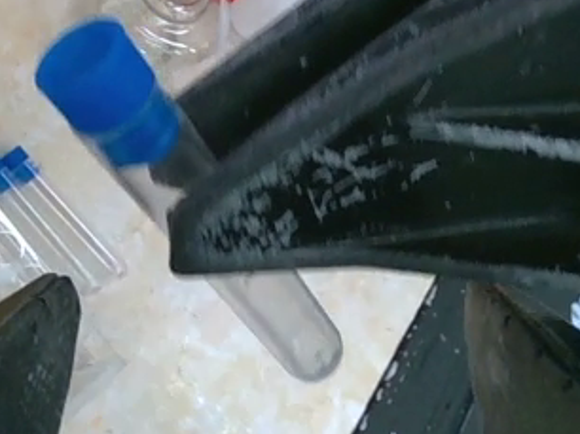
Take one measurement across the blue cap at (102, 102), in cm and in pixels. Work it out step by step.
Real span ≈ 1.2 cm
Opposite edges: (71, 125), (150, 70)
Span in the image = √((150 − 71)² + (125 − 70)²) = 96 px
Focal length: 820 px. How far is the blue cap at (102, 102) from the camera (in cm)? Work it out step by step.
Distance = focal length × real span / span in the image = 820 × 1.2 / 96 = 10.2 cm
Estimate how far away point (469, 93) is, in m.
0.108
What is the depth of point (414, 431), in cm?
49.6
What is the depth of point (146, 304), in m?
0.427
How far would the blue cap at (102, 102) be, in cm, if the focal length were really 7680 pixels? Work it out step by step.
Distance = focal length × real span / span in the image = 7680 × 1.2 / 96 = 96.0 cm
